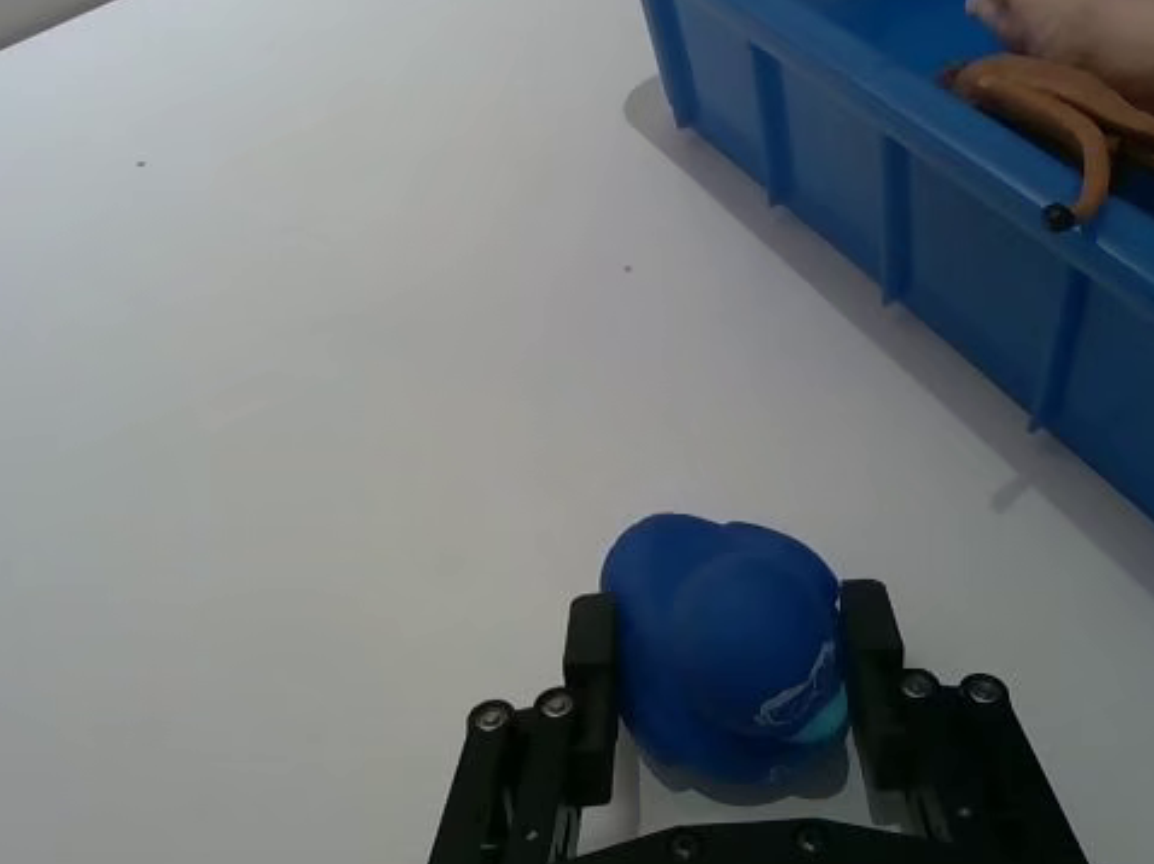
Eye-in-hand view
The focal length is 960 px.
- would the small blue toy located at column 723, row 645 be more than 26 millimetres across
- yes
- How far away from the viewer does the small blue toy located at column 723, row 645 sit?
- about 152 millimetres
